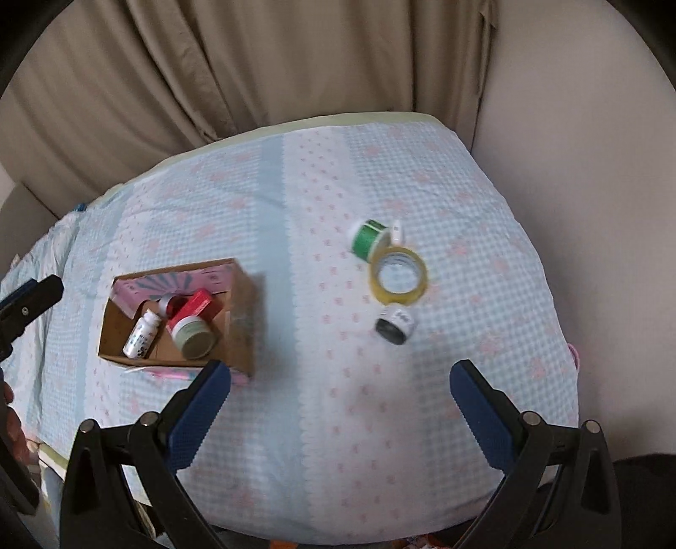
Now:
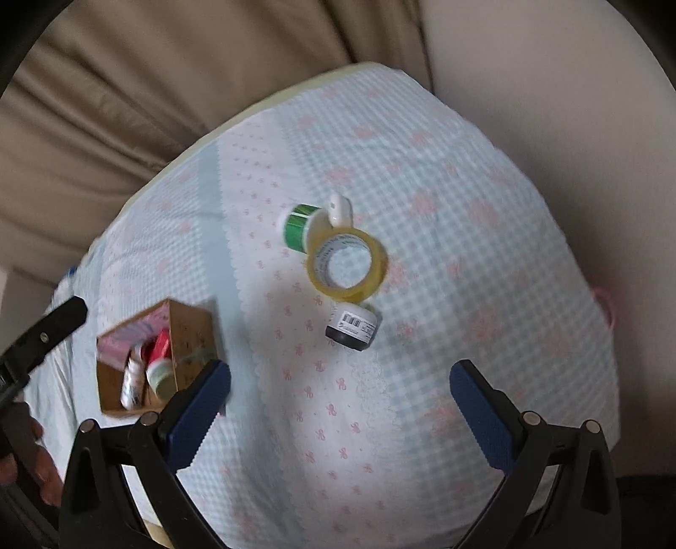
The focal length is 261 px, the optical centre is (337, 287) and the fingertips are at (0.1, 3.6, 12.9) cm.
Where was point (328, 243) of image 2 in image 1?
[387, 256]
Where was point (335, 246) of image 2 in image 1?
[389, 260]
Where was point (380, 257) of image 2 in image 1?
[425, 277]
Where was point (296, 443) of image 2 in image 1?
[324, 416]
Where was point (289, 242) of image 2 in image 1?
[356, 246]
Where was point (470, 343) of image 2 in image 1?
[478, 354]
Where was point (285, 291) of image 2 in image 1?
[338, 285]
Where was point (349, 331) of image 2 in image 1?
[399, 325]
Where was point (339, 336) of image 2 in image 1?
[388, 328]
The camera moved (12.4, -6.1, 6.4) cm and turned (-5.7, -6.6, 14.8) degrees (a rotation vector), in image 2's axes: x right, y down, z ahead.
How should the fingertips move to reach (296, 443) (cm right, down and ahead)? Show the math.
In image 1: (324, 416)
Lens distortion: too large to triangulate
Estimated depth ~ 30.7 cm
Right of the camera ~ -5.6 cm
Down from the camera ~ 21.3 cm
Offset = (right, down, depth) - fingertips = (-5.6, 21.3, 30.7) - (0.1, 3.6, 12.9) = (-5.7, 17.7, 17.8) cm
Between the fingers? no
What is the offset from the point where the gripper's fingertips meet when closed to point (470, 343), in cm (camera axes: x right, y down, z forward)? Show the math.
In image 1: (478, 354)
Lens distortion: too large to triangulate
Estimated depth ~ 28.0 cm
Right of the camera ~ 15.9 cm
Down from the camera ~ 6.8 cm
Offset = (right, down, depth) - fingertips = (15.9, 6.8, 28.0) - (0.1, 3.6, 12.9) = (15.8, 3.2, 15.1) cm
Between the fingers? no
